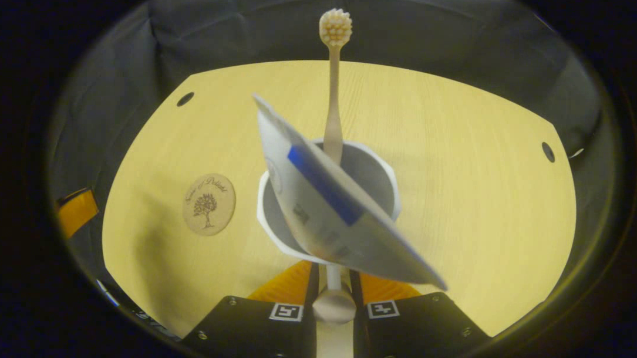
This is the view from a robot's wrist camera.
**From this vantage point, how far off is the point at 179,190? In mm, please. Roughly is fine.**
246 mm.

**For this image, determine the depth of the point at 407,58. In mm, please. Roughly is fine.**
352 mm.

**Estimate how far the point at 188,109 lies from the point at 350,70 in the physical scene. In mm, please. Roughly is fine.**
371 mm.

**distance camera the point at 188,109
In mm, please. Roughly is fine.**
349 mm.

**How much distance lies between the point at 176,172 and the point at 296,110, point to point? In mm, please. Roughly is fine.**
237 mm.

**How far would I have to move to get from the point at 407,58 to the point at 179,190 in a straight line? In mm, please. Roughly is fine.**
571 mm.

